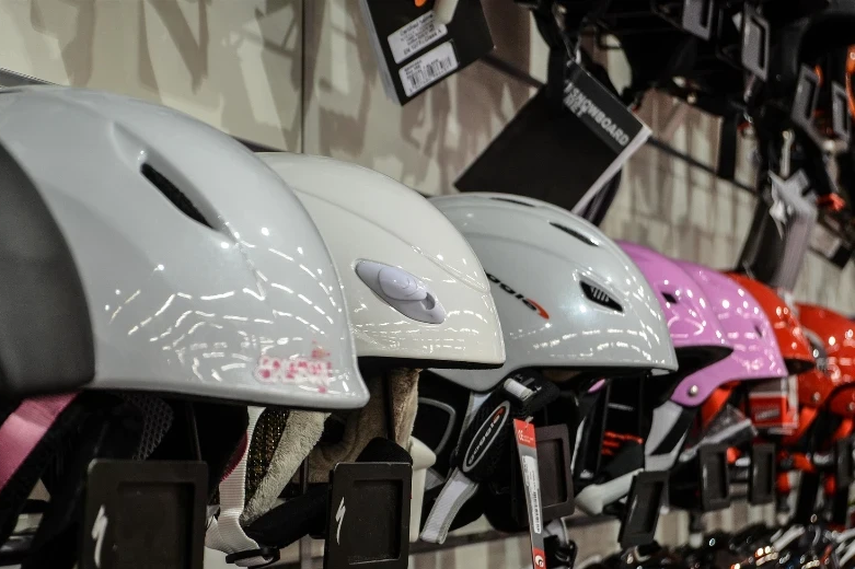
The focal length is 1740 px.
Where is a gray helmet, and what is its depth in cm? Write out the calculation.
Position in the image: (183, 251)
Edges: (9, 90), (360, 405)
Span in pixels = sqrt((360 - 9)**2 + (405 - 90)**2) = 472 px
Physical span ~ 27.8 cm
Depth = focal length * physical span / span in pixels = 1740 * 27.8 / 472 = 102.5 cm
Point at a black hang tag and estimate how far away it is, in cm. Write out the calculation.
Position in the image: (564, 146)
Edges: (459, 189), (632, 113)
Span in pixels = sqrt((632 - 459)**2 + (189 - 113)**2) = 189 px
Physical span ~ 17.4 cm
Depth = focal length * physical span / span in pixels = 1740 * 17.4 / 189 = 160.2 cm
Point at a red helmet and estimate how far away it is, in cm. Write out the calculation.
Position in the image: (782, 325)
Edges: (740, 274), (810, 369)
Span in pixels = sqrt((810 - 740)**2 + (369 - 274)**2) = 118 px
Physical span ~ 12.1 cm
Depth = focal length * physical span / span in pixels = 1740 * 12.1 / 118 = 178.4 cm
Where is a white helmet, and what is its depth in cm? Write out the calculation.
Position in the image: (386, 321)
Edges: (258, 564), (419, 196)
Span in pixels = sqrt((419 - 258)**2 + (564 - 196)**2) = 402 px
Physical span ~ 27.7 cm
Depth = focal length * physical span / span in pixels = 1740 * 27.7 / 402 = 119.9 cm
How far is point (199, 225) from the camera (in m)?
1.028
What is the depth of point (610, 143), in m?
1.582
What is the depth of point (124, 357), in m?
0.974
